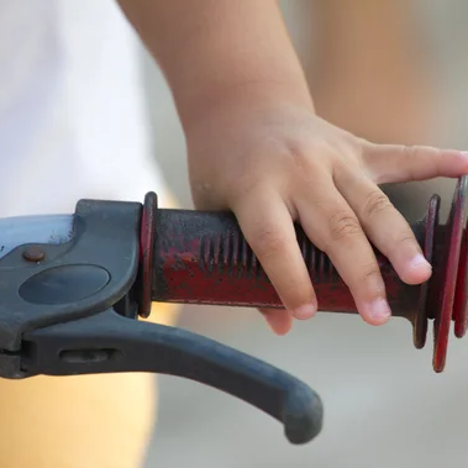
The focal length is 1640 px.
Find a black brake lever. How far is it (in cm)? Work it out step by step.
Location: (178, 361)
Endpoints: (27, 334), (321, 405)
Span in pixels = √((321 − 27)² + (405 − 334)²) = 302 px
Physical span ≈ 9.2 cm
Distance from the camera = focal length × physical span / span in pixels = 1640 × 9.2 / 302 = 50.0 cm
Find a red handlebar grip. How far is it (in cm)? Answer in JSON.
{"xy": [243, 280], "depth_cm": 57.9}
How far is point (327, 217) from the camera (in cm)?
59.5
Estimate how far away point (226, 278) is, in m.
0.57
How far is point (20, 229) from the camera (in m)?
0.57
